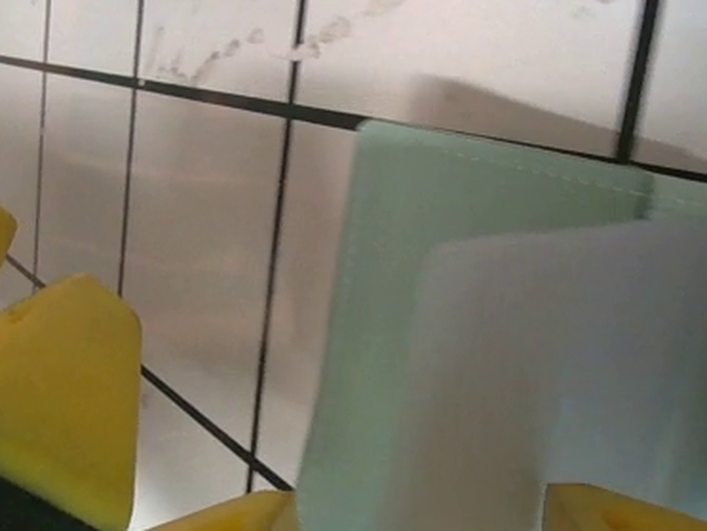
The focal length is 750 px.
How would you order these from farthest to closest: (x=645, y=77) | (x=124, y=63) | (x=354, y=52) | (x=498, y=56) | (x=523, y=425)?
(x=124, y=63) > (x=354, y=52) > (x=498, y=56) > (x=645, y=77) > (x=523, y=425)

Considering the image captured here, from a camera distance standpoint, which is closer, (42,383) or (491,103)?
(42,383)

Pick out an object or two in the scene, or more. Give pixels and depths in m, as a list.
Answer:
- card holder (377, 297): 0.171 m

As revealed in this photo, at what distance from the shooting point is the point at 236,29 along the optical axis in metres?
0.217

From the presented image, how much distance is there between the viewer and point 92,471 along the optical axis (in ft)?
0.377

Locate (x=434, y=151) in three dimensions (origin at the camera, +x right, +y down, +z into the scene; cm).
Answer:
(1.7, -2.4, 15.4)

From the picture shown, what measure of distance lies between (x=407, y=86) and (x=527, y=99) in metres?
0.034

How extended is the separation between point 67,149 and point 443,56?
22.4 cm

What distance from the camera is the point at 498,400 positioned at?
9.6 centimetres

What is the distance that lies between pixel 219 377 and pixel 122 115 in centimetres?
11.1

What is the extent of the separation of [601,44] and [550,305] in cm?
5.5

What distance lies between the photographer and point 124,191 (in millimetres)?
282

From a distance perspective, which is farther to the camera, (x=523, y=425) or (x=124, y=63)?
(x=124, y=63)

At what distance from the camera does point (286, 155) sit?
0.200m

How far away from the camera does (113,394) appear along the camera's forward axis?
12.4 cm

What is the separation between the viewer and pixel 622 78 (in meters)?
0.122

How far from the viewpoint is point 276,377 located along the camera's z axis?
208 millimetres

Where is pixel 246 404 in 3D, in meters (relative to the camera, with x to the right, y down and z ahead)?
(-0.031, 0.040, 0.221)
